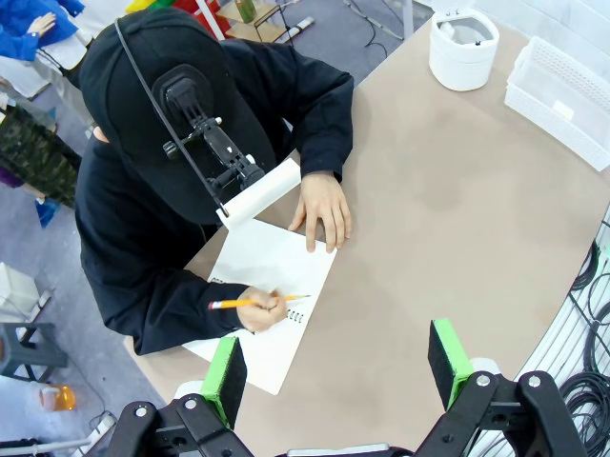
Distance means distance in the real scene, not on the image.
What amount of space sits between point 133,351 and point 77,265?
152.9 centimetres

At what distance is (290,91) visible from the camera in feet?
2.06

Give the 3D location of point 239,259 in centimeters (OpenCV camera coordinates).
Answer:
(-12.1, 5.0, 63.9)

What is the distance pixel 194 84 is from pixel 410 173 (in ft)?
1.47

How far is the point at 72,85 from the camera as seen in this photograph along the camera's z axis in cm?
133.1

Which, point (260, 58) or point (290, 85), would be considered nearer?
point (260, 58)

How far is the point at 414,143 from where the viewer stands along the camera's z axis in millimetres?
638

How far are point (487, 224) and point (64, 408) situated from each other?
7.150ft

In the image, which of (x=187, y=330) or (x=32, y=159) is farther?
(x=32, y=159)

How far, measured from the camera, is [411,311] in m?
0.55

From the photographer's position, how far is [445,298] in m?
0.54

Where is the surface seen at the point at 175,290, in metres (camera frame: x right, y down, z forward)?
(-0.230, 0.104, 0.585)

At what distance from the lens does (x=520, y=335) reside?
49.1cm

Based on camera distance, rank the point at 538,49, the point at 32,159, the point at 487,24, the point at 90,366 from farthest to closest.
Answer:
the point at 90,366 → the point at 32,159 → the point at 538,49 → the point at 487,24

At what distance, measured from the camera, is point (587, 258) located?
1.845 ft

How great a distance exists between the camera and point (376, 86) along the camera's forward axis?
698 mm

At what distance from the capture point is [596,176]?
1.740ft

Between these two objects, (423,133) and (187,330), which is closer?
(187,330)

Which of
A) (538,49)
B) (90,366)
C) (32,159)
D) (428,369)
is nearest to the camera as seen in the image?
(428,369)

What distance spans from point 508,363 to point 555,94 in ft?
1.96

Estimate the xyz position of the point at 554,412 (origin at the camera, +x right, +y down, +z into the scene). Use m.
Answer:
(0.067, 0.048, 0.065)

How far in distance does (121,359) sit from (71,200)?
3.083ft

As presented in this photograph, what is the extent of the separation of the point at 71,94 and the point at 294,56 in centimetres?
160.8
